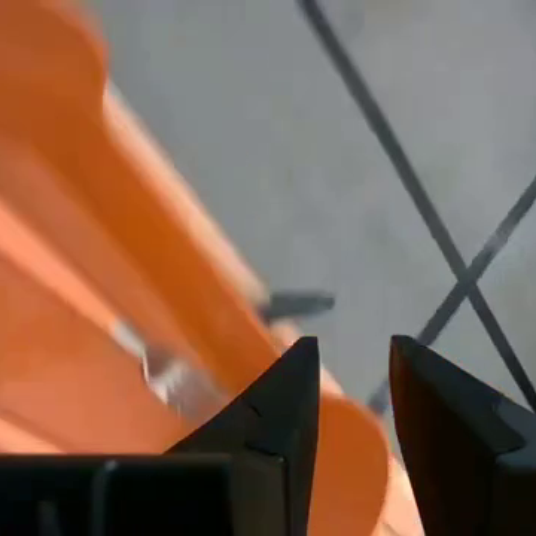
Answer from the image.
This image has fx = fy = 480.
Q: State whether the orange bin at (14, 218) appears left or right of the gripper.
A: left
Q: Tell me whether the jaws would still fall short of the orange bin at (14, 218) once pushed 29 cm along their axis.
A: no
